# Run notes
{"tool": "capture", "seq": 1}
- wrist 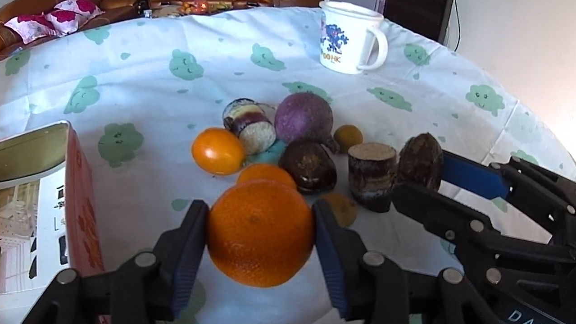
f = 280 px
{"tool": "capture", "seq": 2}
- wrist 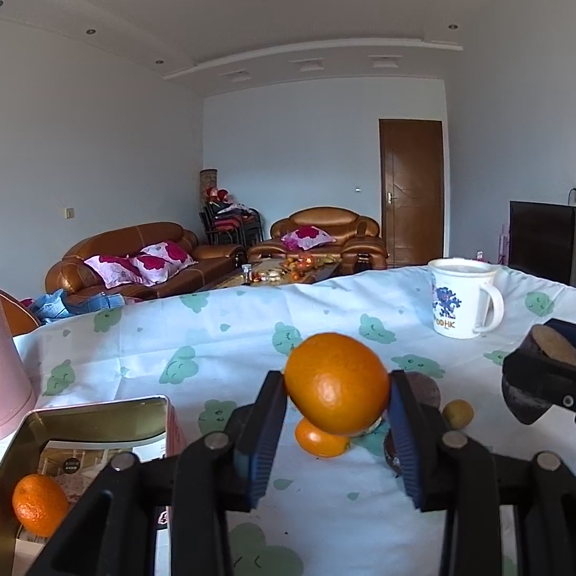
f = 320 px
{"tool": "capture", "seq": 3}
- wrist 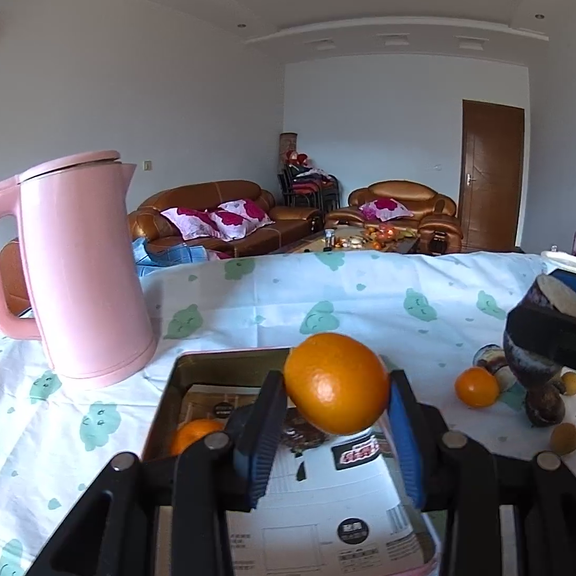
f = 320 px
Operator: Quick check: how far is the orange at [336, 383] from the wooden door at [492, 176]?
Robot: About 4461 mm
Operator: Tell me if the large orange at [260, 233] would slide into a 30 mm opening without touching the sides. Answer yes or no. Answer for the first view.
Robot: No
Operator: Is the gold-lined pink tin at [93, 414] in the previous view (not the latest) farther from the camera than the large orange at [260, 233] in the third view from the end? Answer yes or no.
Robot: Yes
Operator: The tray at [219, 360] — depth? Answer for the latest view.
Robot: About 260 mm
